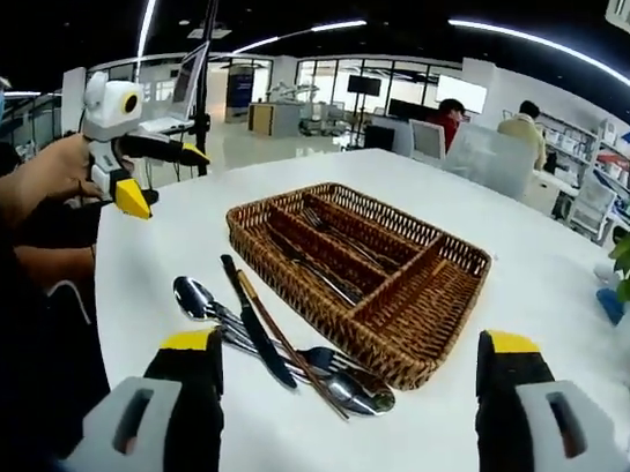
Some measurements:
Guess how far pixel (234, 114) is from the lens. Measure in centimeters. 532.0 centimeters
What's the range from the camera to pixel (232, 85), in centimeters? 499.0 centimeters
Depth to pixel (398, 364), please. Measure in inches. 7.3 inches
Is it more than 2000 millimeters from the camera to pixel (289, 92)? Yes
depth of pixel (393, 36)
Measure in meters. 3.508 meters
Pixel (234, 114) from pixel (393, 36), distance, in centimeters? 411.5 centimeters
